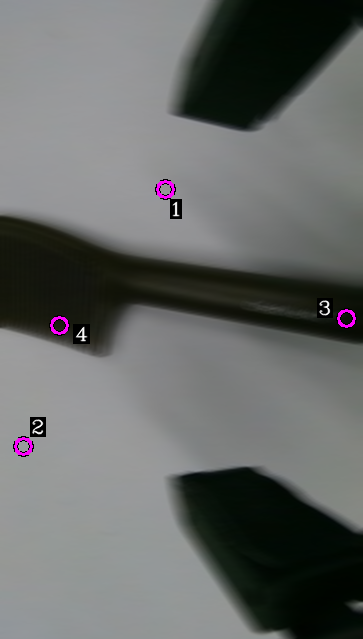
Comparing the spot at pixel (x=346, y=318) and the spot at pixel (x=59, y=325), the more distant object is the spot at pixel (x=59, y=325).
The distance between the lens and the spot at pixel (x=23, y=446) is seventeen centimetres.
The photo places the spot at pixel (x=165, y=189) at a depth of fourteen centimetres.
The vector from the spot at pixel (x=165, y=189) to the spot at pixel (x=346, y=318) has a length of eight centimetres.
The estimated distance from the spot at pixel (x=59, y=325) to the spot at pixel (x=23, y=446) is seven centimetres.
